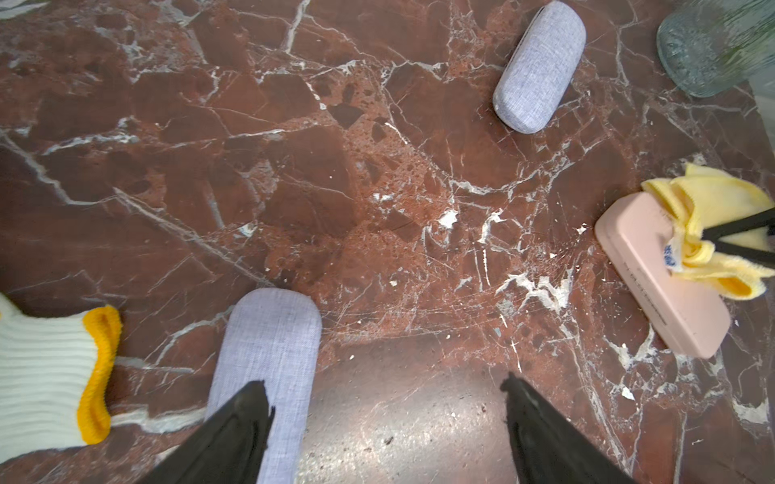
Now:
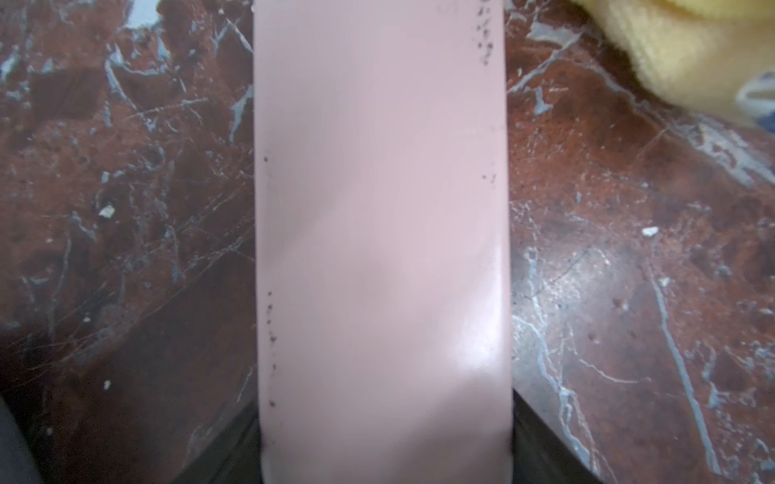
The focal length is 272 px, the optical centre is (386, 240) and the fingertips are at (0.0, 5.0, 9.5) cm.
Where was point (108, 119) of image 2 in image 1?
[413, 248]
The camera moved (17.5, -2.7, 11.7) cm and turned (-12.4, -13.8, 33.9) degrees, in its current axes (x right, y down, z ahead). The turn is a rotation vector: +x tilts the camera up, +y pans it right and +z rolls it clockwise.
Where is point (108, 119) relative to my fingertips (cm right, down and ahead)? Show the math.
In image 1: (413, 248)
Lens distortion: small
Without the rotation = (413, 248) rotated by (12.4, 13.8, -33.9) degrees = (462, 153)
Parallax in x = 462 − 108 = 354 px
Pixels from centre = 462 − 386 = 76 px
Depth = (focal length × move right − pixels from centre × move ahead) / parallax = (272 × 17.5 − 76 × 11.7) / 354 = (4760 − 889.2) / 354 = 3870.8 / 354 = 10.9 cm
Right of the camera ≈ -11.2 cm
Down from the camera ≈ -4.6 cm
From the fingertips = (right, down, depth) − fingertips = (-11.2, -4.6, 10.9) − (0.0, 5.0, 9.5) = (-11.2, -9.6, 1.4) cm
Would closing now pinch that exact spot? no
